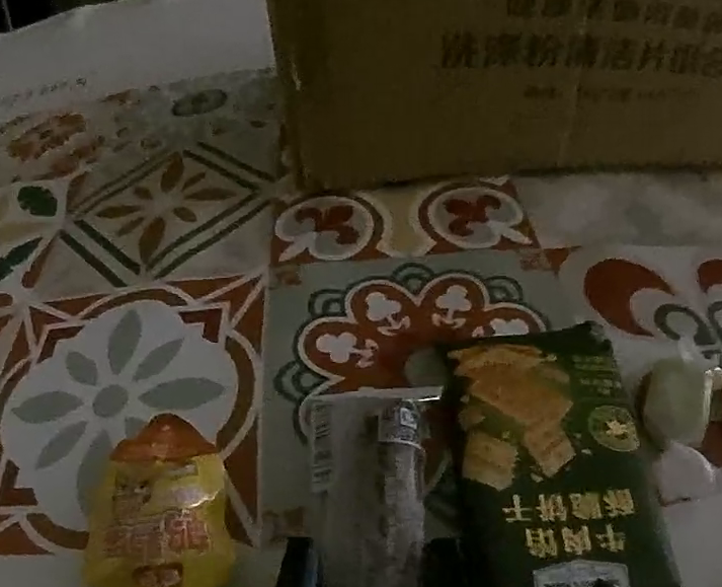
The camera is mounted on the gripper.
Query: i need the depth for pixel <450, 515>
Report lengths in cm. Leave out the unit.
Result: 13.1
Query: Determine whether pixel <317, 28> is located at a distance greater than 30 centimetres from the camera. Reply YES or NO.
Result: NO
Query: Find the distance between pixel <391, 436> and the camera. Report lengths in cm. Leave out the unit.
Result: 13.0
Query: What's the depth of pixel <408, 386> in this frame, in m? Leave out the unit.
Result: 0.160
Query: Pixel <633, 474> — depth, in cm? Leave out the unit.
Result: 12.5
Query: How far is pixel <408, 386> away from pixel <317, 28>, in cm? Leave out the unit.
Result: 11.2
